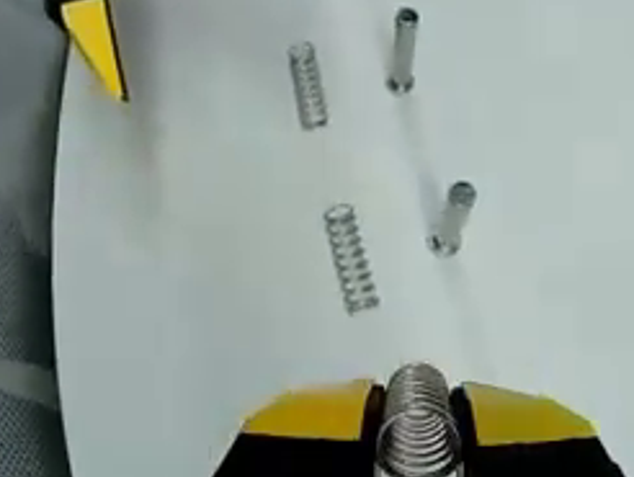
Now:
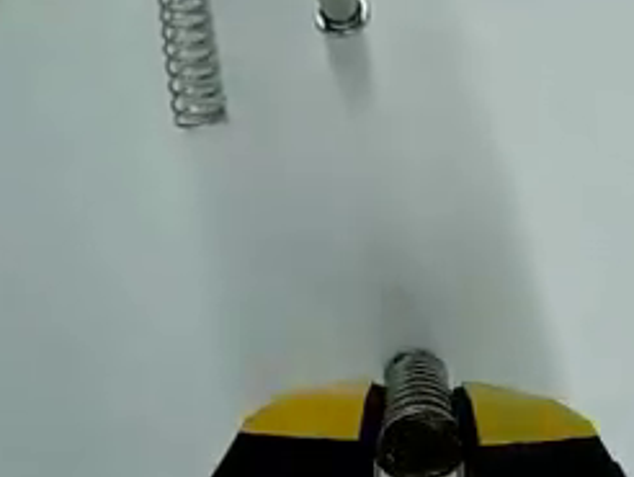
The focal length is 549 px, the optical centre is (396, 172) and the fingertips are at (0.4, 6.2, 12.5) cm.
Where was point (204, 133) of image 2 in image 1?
[361, 315]
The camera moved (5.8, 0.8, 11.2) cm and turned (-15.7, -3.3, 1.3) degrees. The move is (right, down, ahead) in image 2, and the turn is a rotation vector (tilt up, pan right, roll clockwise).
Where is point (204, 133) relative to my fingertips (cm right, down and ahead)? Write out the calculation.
Match in image 1: (361, 315)
Lens distortion: small
Corrected for the turn = (361, 315) rotated by (15.7, 3.3, -1.3) degrees = (395, 162)
Shift in x = 395 - 204 = 191 px
Pixels from centre = 395 - 396 = -1 px
Depth = (focal length * move right - pixels from centre * move ahead) / shift = (549 * 5.8 - (-1) * 11.2) / 191 = (3184.2 - (-11.2)) / 191 = 3195.4 / 191 = 16.7 cm
Right of the camera: about -6.1 cm
Down from the camera: about -1.2 cm
Offset = (right, down, depth) - fingertips = (-6.1, -1.2, 16.7) - (0.4, 6.2, 12.5) = (-6.5, -7.4, 4.2) cm
Would the fingertips close on that exact spot? no
